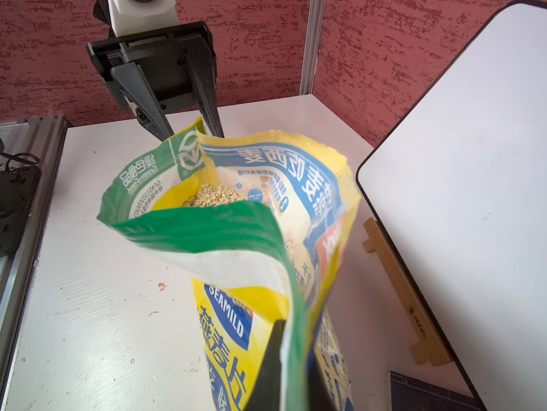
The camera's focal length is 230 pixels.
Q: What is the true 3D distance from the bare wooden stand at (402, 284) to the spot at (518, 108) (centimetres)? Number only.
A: 23.2
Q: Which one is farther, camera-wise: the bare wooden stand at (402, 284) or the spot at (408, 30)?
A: spot at (408, 30)
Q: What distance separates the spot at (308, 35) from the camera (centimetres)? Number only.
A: 71.6
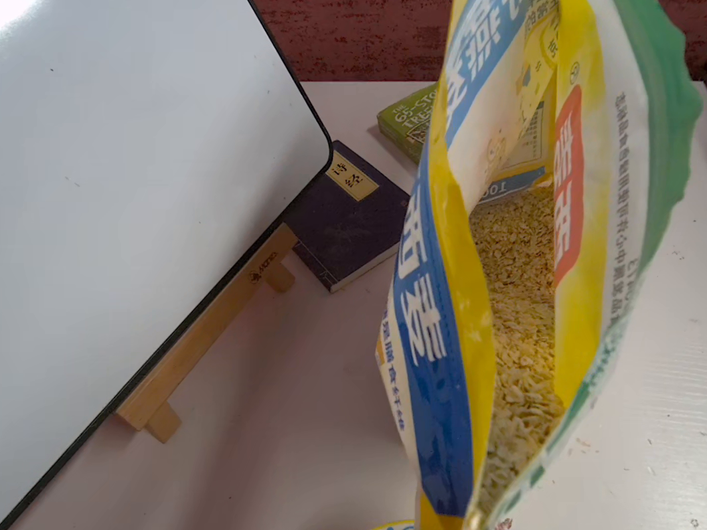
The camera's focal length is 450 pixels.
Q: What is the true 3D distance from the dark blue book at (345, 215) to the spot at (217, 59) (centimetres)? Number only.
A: 17.5
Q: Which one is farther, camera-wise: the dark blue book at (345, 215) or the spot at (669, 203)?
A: dark blue book at (345, 215)
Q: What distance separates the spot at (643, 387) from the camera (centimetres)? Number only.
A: 31.5
